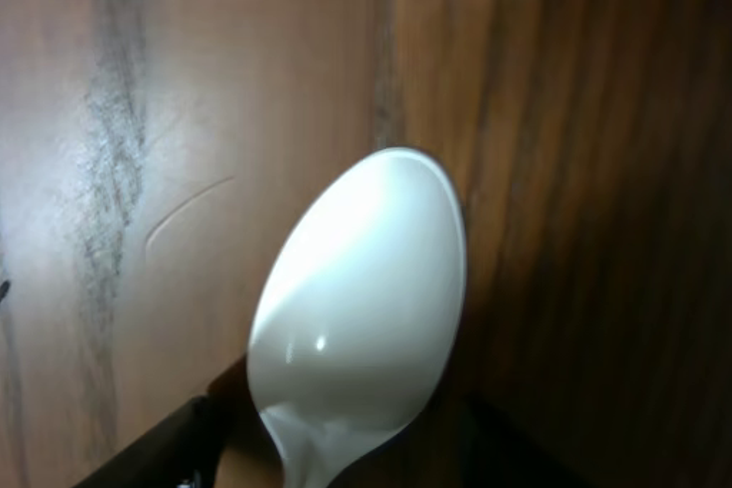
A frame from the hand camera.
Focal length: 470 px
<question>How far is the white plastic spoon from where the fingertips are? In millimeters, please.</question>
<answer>28 mm</answer>
